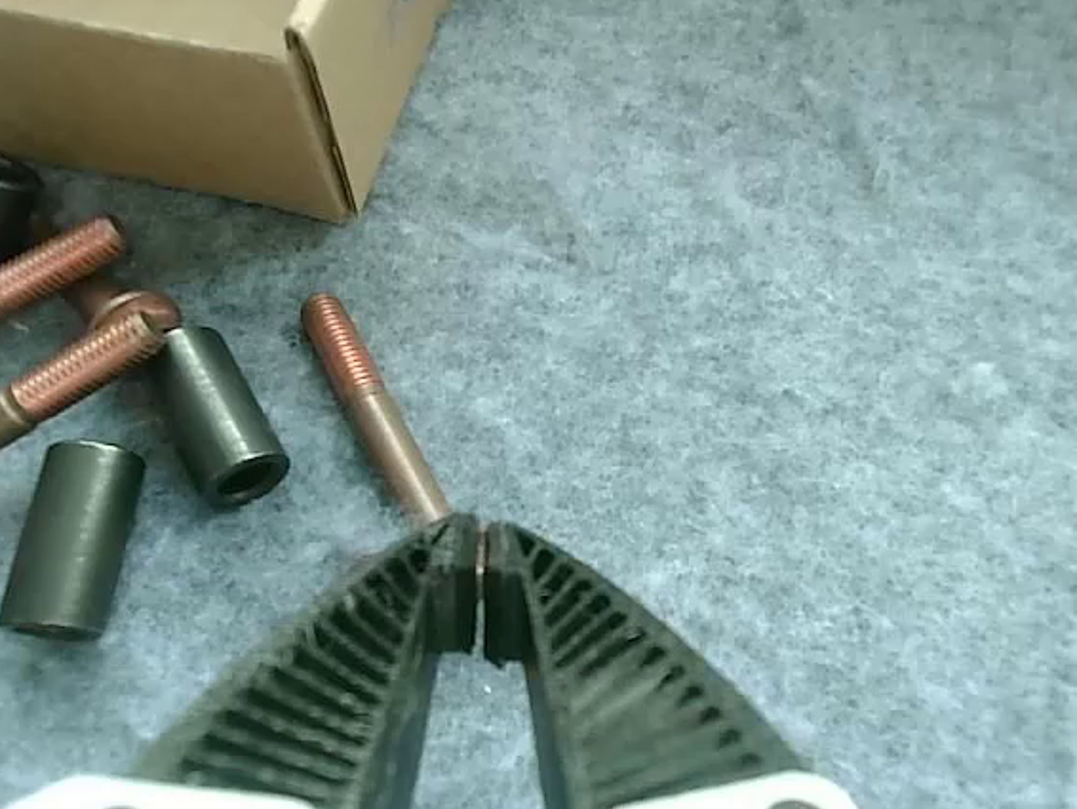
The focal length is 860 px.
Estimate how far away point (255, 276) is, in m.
0.20
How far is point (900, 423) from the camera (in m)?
0.18
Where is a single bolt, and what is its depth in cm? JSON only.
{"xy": [372, 404], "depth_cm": 17.5}
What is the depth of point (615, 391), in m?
0.18
